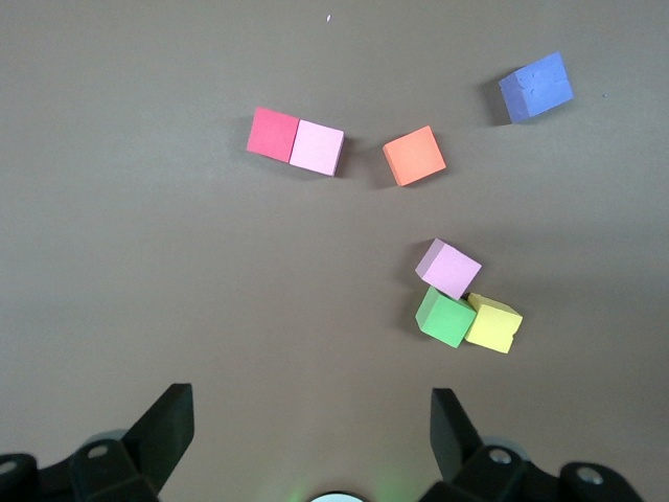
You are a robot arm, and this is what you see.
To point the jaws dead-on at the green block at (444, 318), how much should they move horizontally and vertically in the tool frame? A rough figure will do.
Right 16 centimeters / down 6 centimeters
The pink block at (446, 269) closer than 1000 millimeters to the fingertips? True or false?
True
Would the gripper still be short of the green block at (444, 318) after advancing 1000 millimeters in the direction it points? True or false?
False
